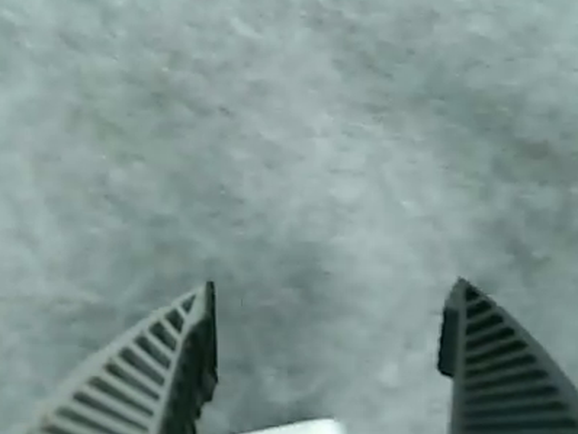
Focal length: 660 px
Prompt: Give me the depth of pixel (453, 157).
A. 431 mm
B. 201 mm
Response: B

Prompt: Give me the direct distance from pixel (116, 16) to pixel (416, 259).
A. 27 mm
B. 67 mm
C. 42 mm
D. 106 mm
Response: D

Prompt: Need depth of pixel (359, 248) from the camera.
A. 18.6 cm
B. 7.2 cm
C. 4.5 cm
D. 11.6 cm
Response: A

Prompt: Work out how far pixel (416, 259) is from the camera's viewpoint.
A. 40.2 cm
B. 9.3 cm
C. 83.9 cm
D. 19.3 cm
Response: D

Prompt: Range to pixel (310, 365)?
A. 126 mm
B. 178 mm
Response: B

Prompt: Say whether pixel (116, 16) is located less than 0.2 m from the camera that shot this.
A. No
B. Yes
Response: B

